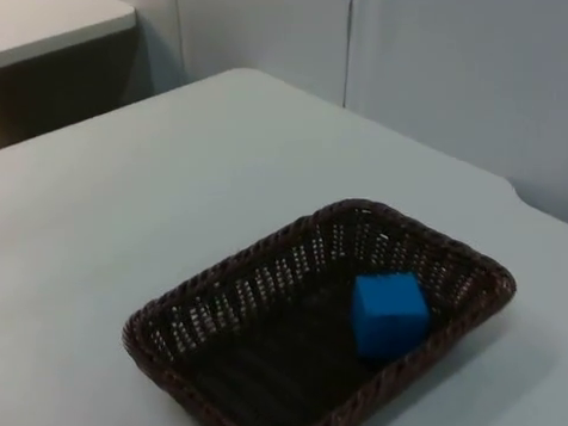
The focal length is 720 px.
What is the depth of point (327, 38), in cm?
94.6
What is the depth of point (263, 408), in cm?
56.3
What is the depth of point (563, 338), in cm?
63.2
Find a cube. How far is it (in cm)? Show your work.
Position in the image: (389, 314)
Edges: (351, 319), (428, 315)
Span in pixels = √((428 - 351)² + (319 - 315)²) = 77 px
Real span ≈ 6.3 cm
Depth = focal length × real span / span in pixels = 720 × 6.3 / 77 = 58.9 cm
